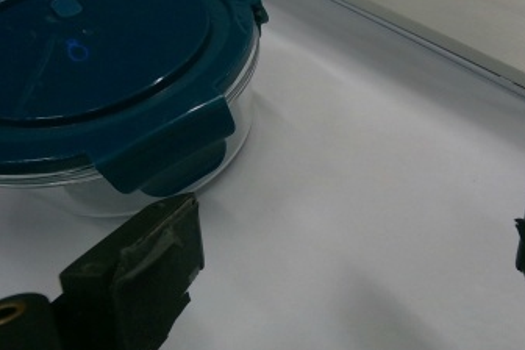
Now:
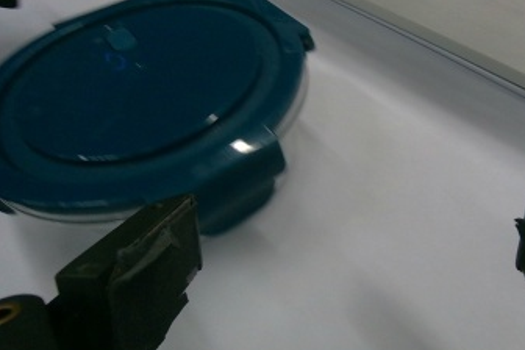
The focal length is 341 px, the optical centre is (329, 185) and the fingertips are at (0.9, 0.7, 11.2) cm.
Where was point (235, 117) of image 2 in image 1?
[181, 80]
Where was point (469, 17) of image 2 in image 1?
out of view
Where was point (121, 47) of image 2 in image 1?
[65, 14]
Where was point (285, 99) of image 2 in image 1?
[233, 63]
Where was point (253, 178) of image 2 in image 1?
[201, 139]
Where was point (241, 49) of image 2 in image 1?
[190, 15]
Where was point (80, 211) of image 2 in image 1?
[24, 169]
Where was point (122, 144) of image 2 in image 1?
[64, 105]
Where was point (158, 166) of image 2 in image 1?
[104, 126]
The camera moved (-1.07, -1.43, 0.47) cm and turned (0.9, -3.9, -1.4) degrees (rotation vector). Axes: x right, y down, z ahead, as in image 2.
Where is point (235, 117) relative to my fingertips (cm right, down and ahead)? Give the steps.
Same point in image 1: (181, 80)
Lens distortion: small
Without the rotation = (181, 80) rotated by (-0.9, 3.9, 1.4) degrees = (211, 85)
Disparity in y = 85 − 117 = -32 px
Pixels from centre = 85 − 185 = -100 px
Depth = (focal length × move down − pixels from centre × move ahead) / disparity = (341 × (-1.43) − (-100) × 0.47) / (-32) = (-487.63 − (-47)) / (-32) = -440.63 / (-32) = 13.8 cm
Right of the camera = (x − centre x) × depth / focal length = (235 − 329) × 13.8 / 341 = -3.8 cm
Down from the camera = (y − centre y) × depth / focal length = (117 − 185) × 13.8 / 341 = -2.8 cm
Offset = (right, down, depth) − fingertips = (-3.8, -2.8, 13.8) − (0.9, 0.7, 11.2) = (-4.7, -3.5, 2.6) cm
If I closed now, would that point be between the fingertips? no
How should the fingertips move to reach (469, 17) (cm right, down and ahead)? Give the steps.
Same point in image 1: out of view, so can't triangulate
Estimated depth ≈ 25.8 cm
Right of the camera = (x − centre x) × depth / focal length = (469 − 329) × 25.8 / 341 = 10.6 cm
Down from the camera = (y − centre y) × depth / focal length = (17 − 185) × 25.8 / 341 = -12.7 cm
Offset = (right, down, depth) − fingertips = (10.6, -12.7, 25.8) − (0.9, 0.7, 11.2) = (9.7, -13.4, 14.6) cm
If I closed now, would that point be between the fingertips? no
